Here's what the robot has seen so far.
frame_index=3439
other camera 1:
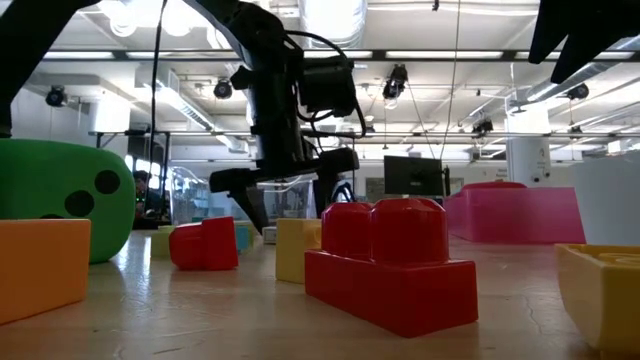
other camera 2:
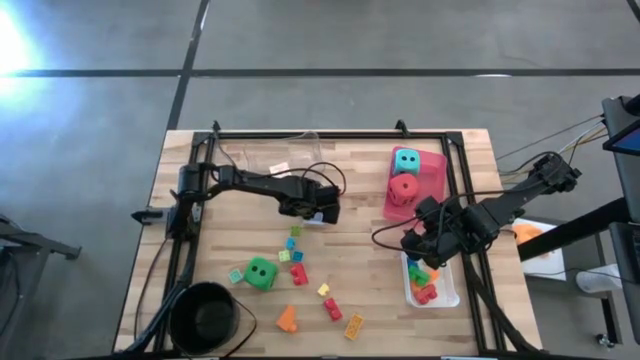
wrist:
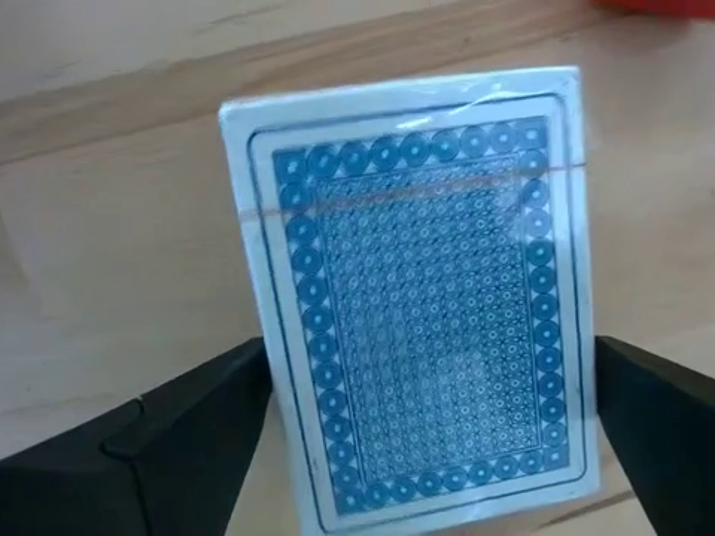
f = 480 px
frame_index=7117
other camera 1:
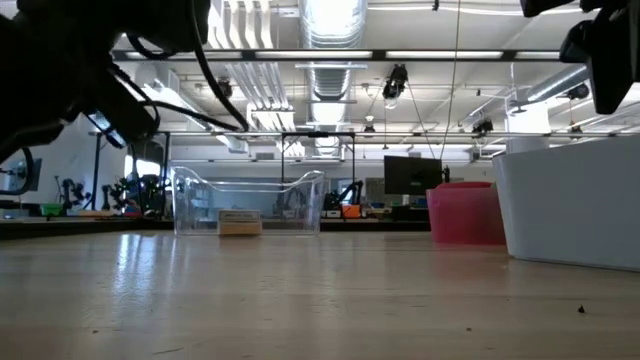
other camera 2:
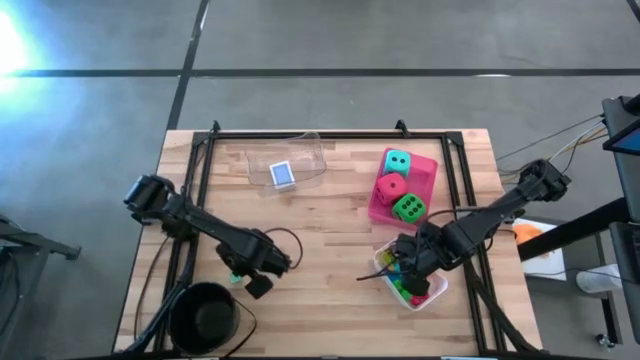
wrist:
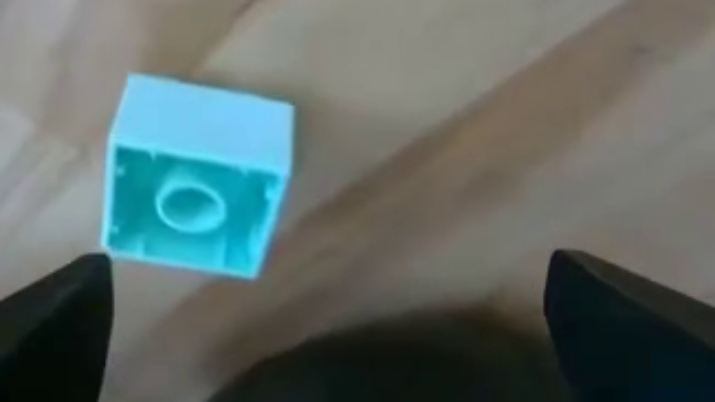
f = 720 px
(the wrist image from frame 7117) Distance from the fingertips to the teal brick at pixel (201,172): 3.5 centimeters.
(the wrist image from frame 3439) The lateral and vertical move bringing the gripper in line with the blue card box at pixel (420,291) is 0.4 centimeters to the left and 2.3 centimeters up.
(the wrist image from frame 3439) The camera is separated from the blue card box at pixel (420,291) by 8.5 centimeters.
